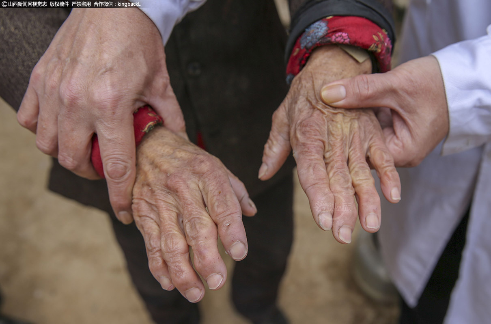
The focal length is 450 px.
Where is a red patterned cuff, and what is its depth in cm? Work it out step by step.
Location: (343, 36)
Edge pixels: (293, 47), (387, 36)
Apparent size = √((387 − 293)² + (47 − 36)²) = 95 px
Real size ≈ 10.0 cm
Distance = focal length × real size ÷ apparent size = 450 × 10.0 ÷ 95 = 47.4 cm
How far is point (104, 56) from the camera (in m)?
0.42
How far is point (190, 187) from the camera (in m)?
0.43
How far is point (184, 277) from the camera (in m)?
0.40
